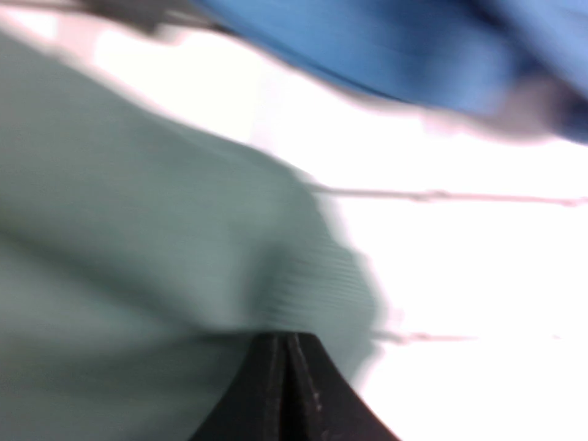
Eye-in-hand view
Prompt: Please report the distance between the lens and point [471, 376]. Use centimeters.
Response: Close to 15.2 cm.

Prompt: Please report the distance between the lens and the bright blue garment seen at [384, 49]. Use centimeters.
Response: Close to 13.8 cm.

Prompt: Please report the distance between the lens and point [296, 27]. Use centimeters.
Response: Close to 13.1 cm.

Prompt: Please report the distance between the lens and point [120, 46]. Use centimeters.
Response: Close to 12.4 cm.

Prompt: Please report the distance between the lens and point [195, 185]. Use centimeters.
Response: Close to 12.8 cm.

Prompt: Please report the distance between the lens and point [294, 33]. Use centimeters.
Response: Close to 13.1 cm.

